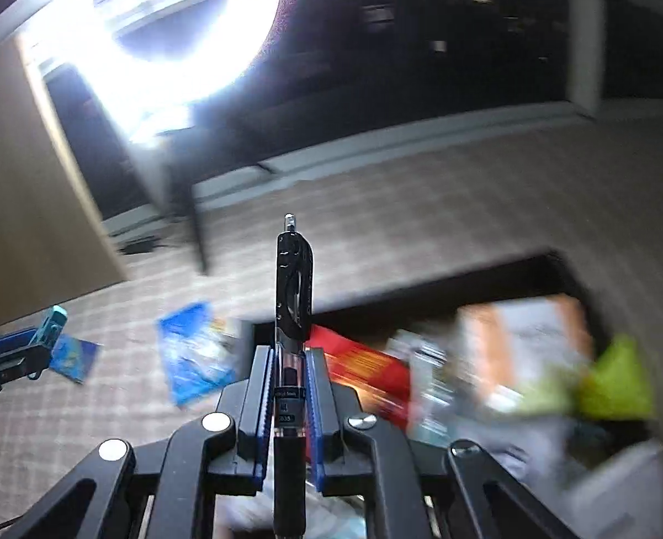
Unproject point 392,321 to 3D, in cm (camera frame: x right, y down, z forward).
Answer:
(5.6, 4.7, 30.1)

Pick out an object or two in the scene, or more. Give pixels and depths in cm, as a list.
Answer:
- black pen [291,320]: 12.3 cm
- container [558,263]: 27.1 cm

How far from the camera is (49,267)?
395 mm

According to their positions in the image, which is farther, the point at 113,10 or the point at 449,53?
the point at 449,53

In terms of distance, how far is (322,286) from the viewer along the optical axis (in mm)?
374

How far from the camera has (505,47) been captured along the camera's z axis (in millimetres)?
464

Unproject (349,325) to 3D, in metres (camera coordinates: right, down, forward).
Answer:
(0.017, 0.049, 0.298)

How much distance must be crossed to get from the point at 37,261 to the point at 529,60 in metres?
0.943

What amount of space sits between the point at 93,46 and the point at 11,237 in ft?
1.056

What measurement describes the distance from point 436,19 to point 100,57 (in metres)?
0.496

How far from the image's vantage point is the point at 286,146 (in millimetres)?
524

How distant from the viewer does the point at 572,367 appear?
193 millimetres

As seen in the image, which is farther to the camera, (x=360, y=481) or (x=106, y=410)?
(x=106, y=410)

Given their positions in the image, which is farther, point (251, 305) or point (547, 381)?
point (251, 305)

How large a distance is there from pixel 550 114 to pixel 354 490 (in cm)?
74.0

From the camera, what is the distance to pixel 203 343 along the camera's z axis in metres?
0.339

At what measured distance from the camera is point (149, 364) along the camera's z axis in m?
0.336

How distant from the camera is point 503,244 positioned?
364 mm
